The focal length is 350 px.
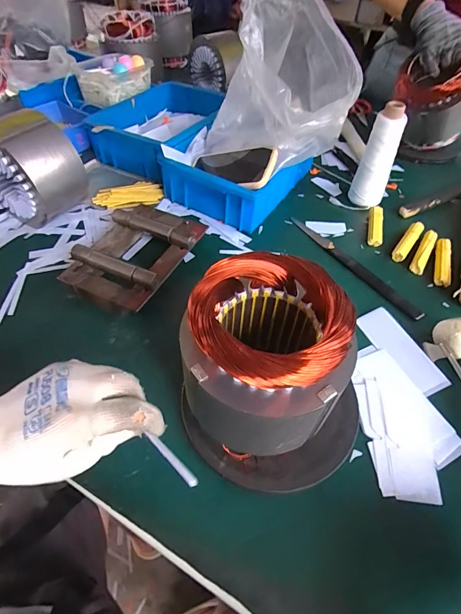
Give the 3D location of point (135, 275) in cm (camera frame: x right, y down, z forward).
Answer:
(-12.8, -4.3, 47.8)

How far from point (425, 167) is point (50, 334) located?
0.807 m

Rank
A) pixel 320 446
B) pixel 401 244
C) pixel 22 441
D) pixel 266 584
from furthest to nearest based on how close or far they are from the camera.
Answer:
pixel 401 244, pixel 320 446, pixel 266 584, pixel 22 441

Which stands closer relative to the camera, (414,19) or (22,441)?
(22,441)

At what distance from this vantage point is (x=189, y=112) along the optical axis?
832 millimetres

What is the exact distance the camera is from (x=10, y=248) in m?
0.560

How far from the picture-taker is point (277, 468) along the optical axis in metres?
0.363

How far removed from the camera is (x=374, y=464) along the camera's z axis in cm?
37.1

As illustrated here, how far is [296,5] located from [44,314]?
1.933 ft

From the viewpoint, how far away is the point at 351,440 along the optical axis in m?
0.380

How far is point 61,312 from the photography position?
1.600 ft

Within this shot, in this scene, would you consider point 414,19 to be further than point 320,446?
Yes

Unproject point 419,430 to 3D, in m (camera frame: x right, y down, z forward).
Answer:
(0.210, 0.137, 0.393)

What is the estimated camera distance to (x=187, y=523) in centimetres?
34.7

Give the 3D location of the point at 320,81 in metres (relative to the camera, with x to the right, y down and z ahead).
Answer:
(0.146, -0.368, 0.576)

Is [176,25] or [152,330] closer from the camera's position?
[152,330]

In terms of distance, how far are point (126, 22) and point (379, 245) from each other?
82.5 centimetres

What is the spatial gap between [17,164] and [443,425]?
0.642 metres

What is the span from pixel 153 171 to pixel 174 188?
0.415 feet

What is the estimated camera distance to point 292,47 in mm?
580

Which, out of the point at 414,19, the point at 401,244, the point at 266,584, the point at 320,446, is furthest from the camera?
the point at 414,19

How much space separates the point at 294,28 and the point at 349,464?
0.636 meters

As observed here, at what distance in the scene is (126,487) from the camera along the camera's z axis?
0.358 metres
